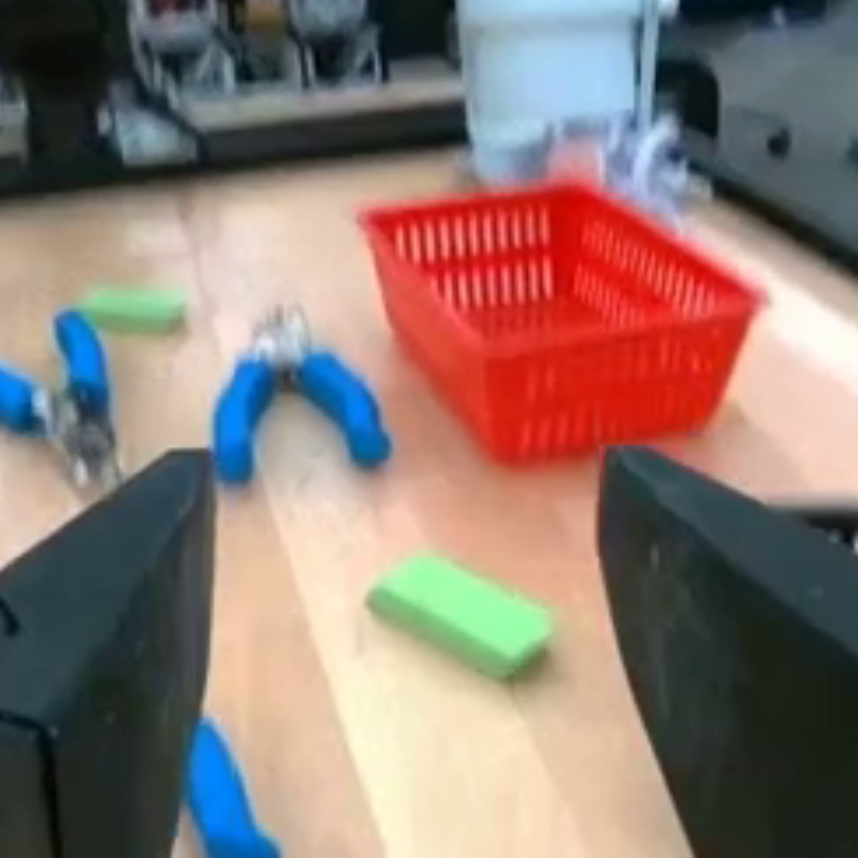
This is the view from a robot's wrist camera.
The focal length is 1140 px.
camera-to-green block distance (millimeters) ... 334
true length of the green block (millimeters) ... 55
